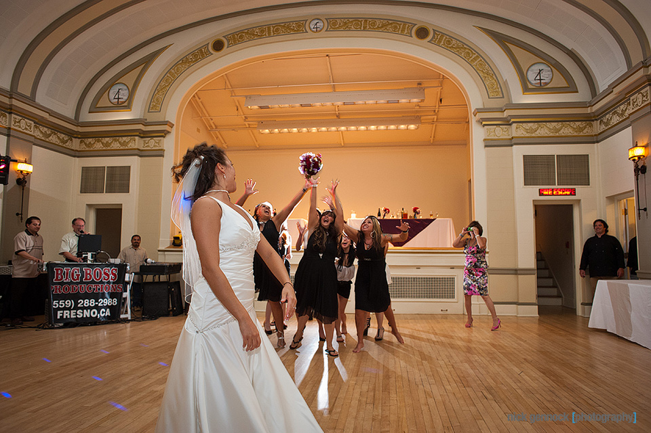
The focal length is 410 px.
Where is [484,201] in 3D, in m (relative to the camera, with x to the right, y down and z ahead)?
(2.99, -0.28, 7.78)

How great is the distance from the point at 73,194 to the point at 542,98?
379 inches

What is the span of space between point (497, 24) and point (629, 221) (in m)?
4.41

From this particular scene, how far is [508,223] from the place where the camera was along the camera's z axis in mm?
7664

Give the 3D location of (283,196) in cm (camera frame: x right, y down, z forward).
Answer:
(-131, -64, 1298)

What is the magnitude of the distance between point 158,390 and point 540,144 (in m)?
7.45

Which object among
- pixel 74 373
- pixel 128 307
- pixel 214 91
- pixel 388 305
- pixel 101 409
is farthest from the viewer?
pixel 214 91

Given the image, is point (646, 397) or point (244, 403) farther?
point (646, 397)

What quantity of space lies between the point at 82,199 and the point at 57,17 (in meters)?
3.48

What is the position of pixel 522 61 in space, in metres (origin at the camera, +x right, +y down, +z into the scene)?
(3.81, -3.01, 7.99)

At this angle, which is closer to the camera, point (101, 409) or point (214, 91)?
point (101, 409)

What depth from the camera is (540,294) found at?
31.2ft

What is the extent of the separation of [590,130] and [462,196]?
16.0ft

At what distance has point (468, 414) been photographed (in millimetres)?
2686

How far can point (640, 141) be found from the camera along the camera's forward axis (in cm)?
628

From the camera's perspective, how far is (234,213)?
179 centimetres

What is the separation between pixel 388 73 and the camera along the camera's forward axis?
33.1ft

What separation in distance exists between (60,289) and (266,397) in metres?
5.39

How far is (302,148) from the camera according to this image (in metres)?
13.1

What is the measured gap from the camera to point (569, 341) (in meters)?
5.10

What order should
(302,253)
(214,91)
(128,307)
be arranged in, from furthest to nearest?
(214,91) > (302,253) > (128,307)

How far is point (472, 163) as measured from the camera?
7.97 meters

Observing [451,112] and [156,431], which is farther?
[451,112]
